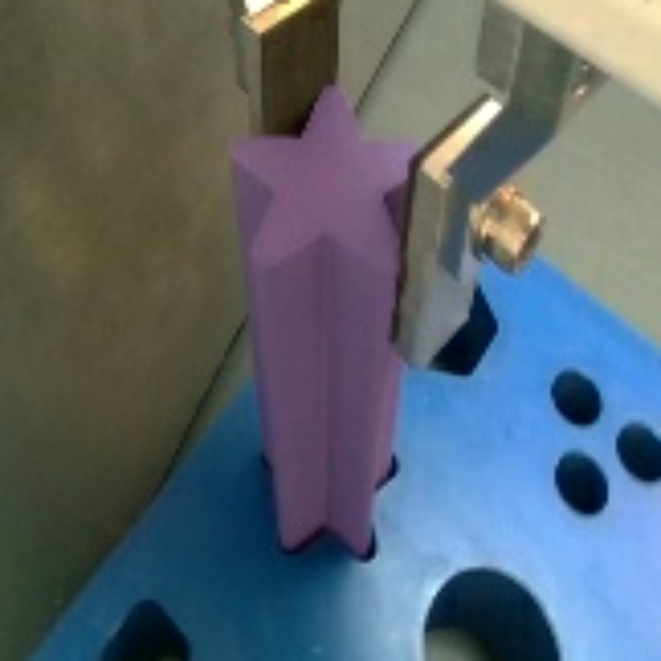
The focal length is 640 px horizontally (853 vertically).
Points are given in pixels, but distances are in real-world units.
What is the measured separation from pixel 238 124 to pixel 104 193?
2.96 inches

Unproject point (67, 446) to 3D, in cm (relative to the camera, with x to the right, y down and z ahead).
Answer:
(-9.5, 3.2, 22.7)

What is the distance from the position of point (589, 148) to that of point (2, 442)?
32.5 centimetres

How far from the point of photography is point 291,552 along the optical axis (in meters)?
0.200

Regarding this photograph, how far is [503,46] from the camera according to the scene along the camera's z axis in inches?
3.99

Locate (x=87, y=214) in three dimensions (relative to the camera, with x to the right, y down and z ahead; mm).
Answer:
(-90, -32, 238)

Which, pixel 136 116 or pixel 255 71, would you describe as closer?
pixel 255 71

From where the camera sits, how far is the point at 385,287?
131mm

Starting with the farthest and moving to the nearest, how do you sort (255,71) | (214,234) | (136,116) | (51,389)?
(214,234)
(136,116)
(51,389)
(255,71)

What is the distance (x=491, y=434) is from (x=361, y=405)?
0.087m

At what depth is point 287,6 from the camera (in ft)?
0.436

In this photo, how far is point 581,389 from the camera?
0.243 meters

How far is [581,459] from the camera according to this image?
227 mm

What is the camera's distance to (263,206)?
13.9 centimetres

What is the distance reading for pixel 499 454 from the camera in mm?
223

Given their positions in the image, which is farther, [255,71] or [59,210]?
[59,210]

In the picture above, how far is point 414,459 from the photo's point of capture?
0.218m

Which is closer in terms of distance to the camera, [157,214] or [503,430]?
[503,430]

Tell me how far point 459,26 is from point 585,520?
0.911ft

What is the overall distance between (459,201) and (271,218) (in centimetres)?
4.2

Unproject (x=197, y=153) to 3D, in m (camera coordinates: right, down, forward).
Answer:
(-0.057, -0.057, 0.278)

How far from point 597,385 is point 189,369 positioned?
162mm

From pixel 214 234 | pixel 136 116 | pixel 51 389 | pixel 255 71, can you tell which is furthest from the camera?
pixel 214 234
